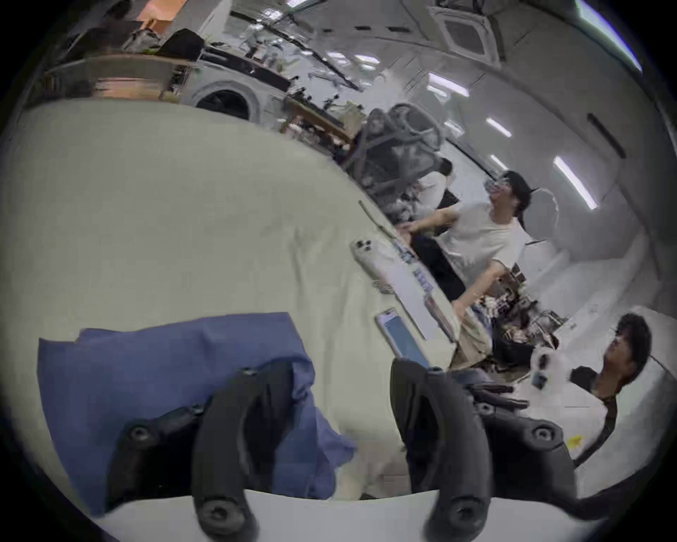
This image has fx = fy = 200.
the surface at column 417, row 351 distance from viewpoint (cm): 34.6
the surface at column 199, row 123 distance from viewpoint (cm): 37.5
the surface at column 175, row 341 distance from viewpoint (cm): 12.0
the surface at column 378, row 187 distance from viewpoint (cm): 102.1
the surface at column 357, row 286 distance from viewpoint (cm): 36.7
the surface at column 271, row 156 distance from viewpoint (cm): 51.1
